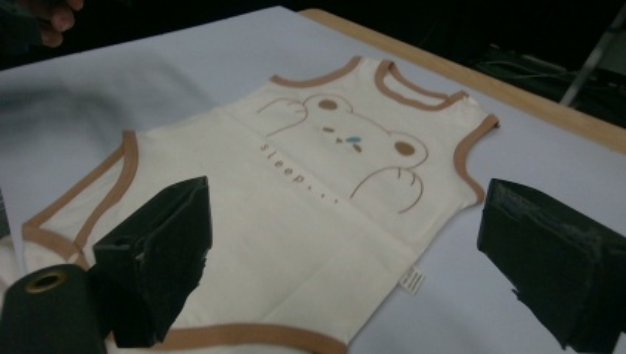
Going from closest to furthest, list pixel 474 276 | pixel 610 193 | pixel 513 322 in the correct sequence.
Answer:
pixel 513 322
pixel 474 276
pixel 610 193

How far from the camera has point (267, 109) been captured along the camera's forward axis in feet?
1.243

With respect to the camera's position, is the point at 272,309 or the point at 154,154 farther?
the point at 154,154

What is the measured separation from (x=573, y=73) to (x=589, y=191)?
2191 mm

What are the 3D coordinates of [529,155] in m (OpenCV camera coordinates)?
(0.223, -0.022, 0.328)

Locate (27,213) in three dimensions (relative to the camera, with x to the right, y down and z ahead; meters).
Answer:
(-0.238, 0.031, 0.266)

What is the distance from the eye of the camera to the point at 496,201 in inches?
3.37

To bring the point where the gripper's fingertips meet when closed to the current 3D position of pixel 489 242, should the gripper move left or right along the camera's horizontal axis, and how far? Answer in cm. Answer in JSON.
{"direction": "right", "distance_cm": 4.0}

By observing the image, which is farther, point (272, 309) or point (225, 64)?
point (225, 64)

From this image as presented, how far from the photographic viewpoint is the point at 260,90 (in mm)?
411

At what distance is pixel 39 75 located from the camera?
17.11 inches

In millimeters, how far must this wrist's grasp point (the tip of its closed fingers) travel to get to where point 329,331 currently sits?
126

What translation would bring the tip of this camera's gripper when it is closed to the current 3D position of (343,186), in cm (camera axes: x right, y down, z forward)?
(1.9, 0.2, 17.8)

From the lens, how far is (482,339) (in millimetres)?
198

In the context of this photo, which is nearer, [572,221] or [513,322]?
[572,221]

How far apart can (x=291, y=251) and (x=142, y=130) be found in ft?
0.746

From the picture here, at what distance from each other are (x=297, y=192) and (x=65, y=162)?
9.09 inches

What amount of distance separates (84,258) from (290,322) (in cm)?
15.6

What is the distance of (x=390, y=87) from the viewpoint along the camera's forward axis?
42.4 cm

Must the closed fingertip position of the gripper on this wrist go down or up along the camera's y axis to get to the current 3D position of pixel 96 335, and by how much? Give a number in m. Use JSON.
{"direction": "down", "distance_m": 0.017}

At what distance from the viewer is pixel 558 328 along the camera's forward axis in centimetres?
6.6

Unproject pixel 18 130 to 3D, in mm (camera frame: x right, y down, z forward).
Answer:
(-321, -50, 348)

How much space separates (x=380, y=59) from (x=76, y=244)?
1.438ft

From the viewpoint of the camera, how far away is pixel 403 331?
20.1 cm

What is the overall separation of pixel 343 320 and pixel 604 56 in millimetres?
1843

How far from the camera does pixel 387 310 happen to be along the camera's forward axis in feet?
0.690

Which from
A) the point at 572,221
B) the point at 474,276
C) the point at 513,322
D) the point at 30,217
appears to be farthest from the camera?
the point at 30,217
